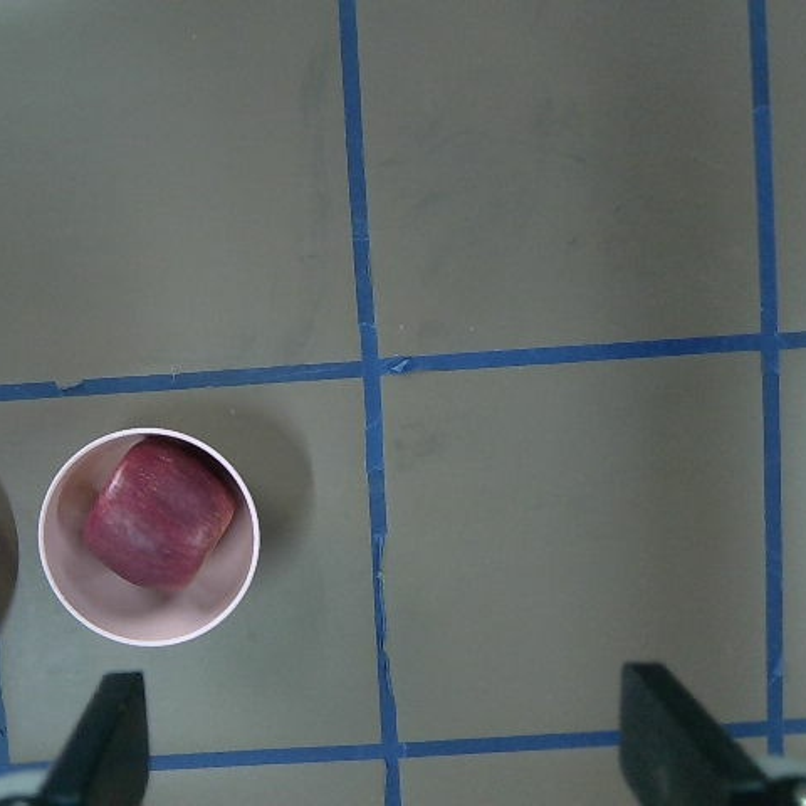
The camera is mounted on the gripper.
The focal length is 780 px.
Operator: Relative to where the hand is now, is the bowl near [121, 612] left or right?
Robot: left
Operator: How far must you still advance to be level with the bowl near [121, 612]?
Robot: ~27.4 cm
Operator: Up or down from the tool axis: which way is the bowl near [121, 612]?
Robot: down
